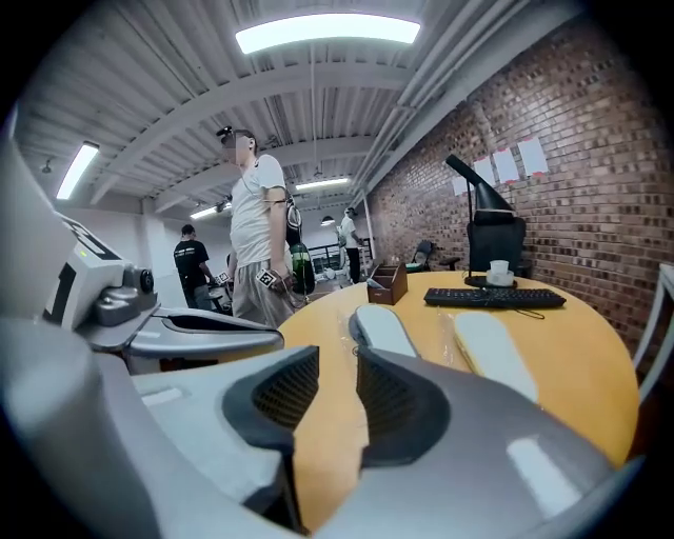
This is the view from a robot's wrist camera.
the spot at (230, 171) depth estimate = 7.9 feet.
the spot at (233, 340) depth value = 0.3 feet.
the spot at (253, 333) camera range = 0.4 feet.
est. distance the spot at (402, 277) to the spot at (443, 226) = 6.5 feet.
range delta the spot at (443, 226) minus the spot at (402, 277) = 4.6 feet.
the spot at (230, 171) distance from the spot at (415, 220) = 11.9 feet.
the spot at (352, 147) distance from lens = 8.5 feet.
